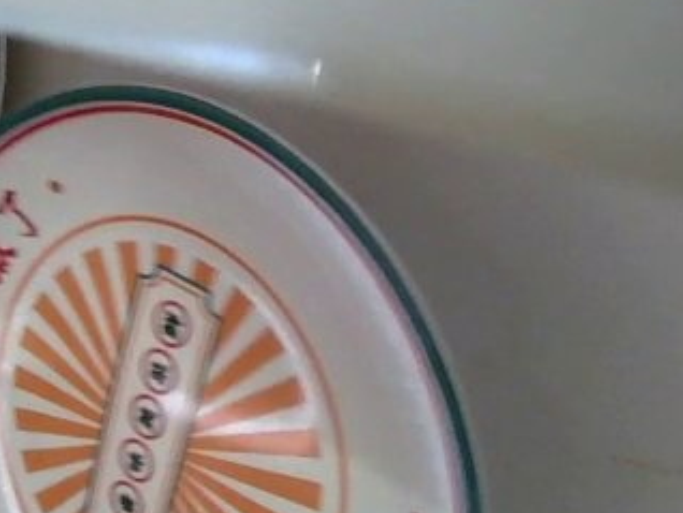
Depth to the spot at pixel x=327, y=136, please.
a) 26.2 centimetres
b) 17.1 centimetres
a
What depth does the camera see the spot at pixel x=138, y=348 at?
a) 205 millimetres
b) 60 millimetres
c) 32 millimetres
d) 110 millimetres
a
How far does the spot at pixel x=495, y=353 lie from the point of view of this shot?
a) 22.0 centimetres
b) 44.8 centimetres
a
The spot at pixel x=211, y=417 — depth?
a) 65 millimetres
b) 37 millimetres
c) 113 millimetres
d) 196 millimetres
d
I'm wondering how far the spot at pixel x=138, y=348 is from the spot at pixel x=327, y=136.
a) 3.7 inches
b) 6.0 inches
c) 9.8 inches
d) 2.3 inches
a
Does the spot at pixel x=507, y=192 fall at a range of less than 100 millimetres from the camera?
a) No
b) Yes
a
